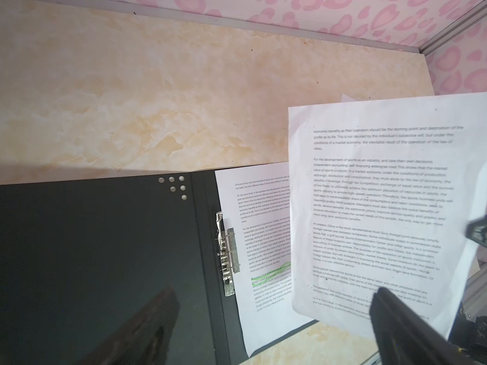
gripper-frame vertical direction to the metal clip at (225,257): down
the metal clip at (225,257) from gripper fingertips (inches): 10.8
